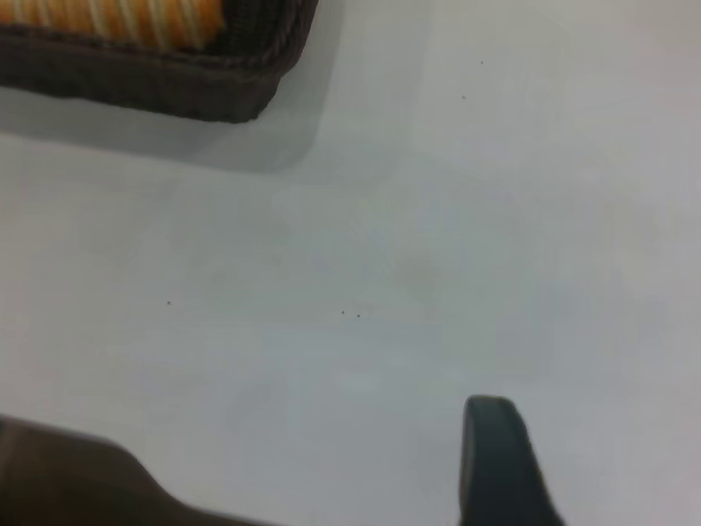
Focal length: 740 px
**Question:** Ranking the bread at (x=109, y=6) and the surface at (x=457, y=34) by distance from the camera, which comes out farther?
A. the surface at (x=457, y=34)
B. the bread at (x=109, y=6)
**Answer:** A

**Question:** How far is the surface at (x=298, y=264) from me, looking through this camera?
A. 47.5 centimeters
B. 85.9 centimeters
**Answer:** A

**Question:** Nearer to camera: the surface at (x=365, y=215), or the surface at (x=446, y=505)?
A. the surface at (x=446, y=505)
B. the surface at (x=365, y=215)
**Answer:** A

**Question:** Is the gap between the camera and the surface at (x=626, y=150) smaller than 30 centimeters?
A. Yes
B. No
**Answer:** B

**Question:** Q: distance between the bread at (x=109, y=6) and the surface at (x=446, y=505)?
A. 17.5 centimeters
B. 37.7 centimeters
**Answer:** B

